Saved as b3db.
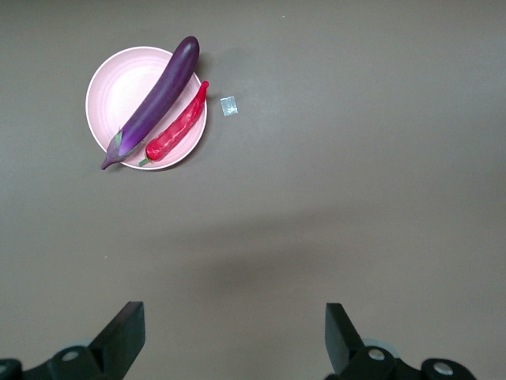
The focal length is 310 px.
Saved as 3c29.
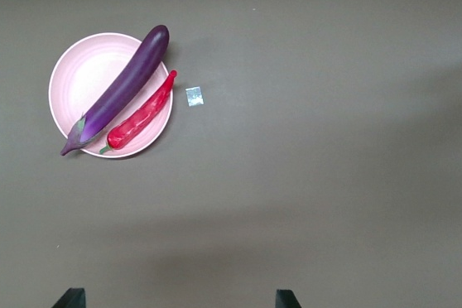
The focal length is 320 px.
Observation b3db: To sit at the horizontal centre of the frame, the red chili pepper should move right.
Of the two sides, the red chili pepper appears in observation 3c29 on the left.
